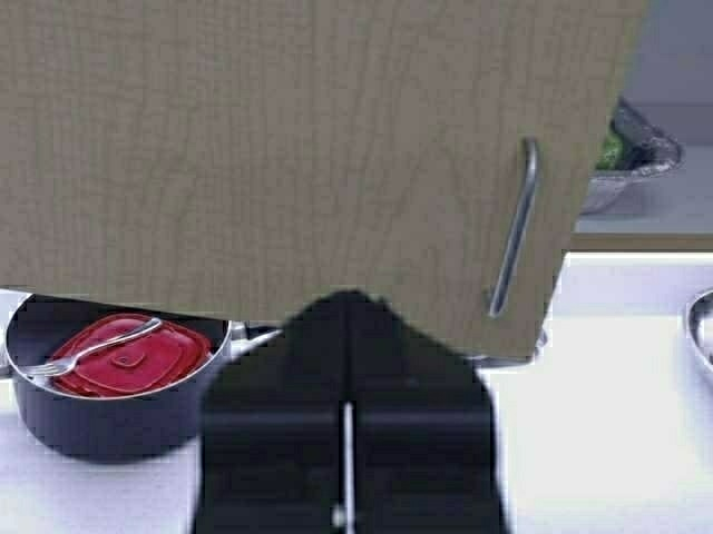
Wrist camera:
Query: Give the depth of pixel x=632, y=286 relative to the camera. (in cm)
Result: 96.8 centimetres.
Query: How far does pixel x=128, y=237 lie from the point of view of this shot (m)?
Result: 0.453 metres.
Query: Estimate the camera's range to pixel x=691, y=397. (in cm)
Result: 91.0 centimetres.
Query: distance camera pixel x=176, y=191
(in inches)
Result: 17.2 inches.
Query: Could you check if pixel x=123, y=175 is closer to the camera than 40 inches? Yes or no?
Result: Yes.
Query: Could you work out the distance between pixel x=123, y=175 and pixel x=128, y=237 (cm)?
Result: 4.2 centimetres.
